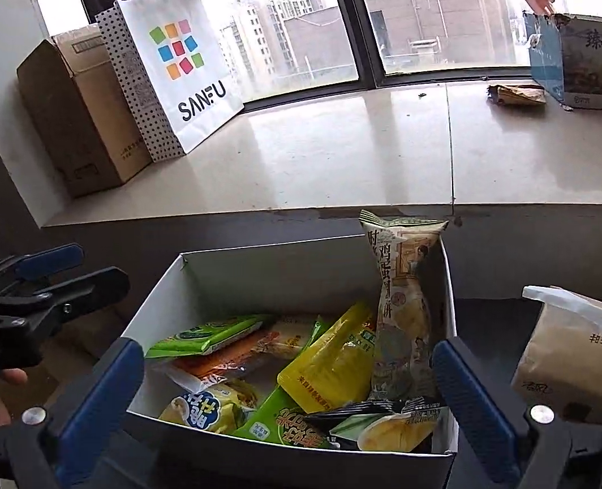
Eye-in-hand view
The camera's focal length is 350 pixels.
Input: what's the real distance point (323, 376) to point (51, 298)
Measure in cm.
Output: About 22.3 cm.
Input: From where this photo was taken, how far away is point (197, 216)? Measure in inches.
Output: About 17.7 in.
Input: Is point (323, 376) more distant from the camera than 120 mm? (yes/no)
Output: Yes.
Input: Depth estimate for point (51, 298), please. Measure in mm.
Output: About 134 mm.
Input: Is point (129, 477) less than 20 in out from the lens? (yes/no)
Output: Yes.
